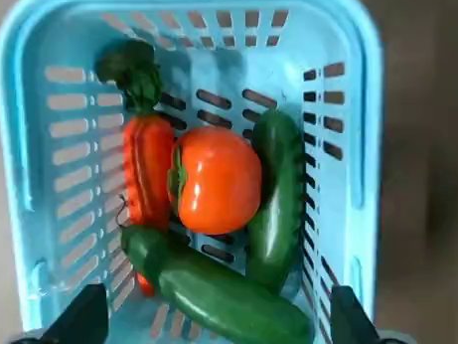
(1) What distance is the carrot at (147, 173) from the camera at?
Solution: 316 millimeters
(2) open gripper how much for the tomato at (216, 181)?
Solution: 75 millimeters
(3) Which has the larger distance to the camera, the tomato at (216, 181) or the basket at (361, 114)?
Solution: the tomato
